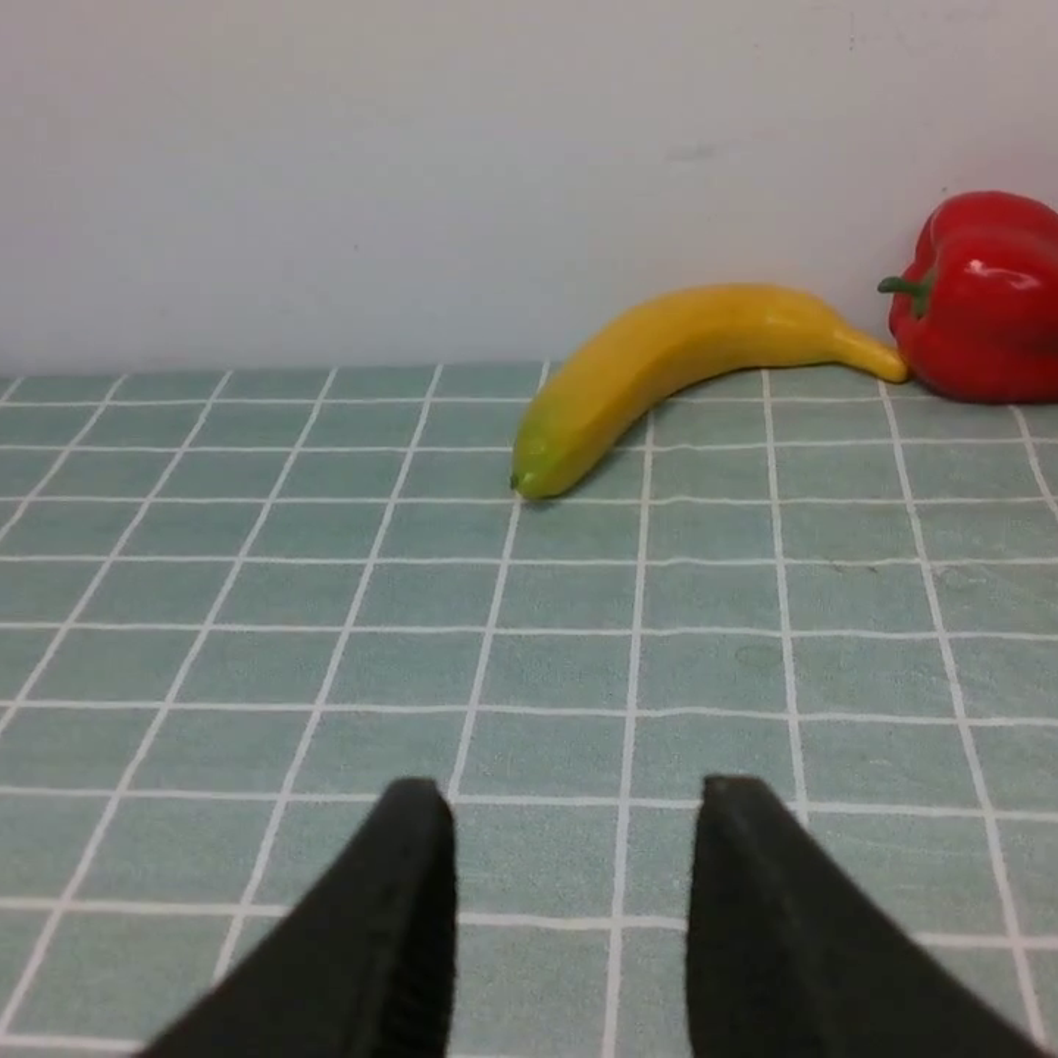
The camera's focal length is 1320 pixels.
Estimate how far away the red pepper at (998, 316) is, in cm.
50.2
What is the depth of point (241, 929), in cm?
32.1
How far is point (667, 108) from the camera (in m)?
0.525
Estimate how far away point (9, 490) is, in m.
0.504
